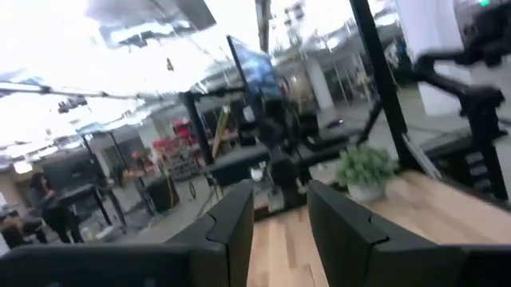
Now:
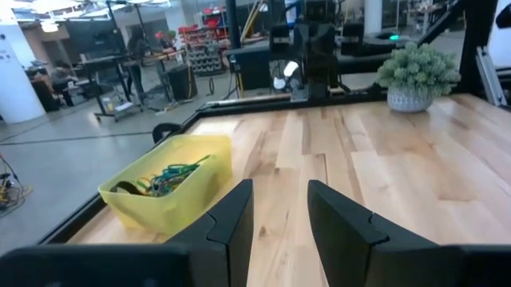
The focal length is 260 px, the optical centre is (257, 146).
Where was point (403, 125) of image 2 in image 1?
hidden
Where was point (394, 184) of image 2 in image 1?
hidden
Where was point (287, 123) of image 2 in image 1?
[271, 235]
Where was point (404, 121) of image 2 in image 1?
hidden
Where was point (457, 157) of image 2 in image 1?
hidden
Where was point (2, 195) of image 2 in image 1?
out of view
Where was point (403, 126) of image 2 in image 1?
hidden
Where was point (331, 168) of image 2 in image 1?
[317, 278]
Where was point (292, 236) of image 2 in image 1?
out of view
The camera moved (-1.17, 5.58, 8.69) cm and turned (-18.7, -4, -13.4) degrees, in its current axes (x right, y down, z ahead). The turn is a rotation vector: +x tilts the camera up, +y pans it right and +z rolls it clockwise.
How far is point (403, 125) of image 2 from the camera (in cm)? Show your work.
In image 1: hidden, so can't triangulate
Depth by eye ≈ 39.3 cm
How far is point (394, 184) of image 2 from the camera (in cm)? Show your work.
In image 1: hidden, so can't triangulate
Depth by eye ≈ 29.2 cm
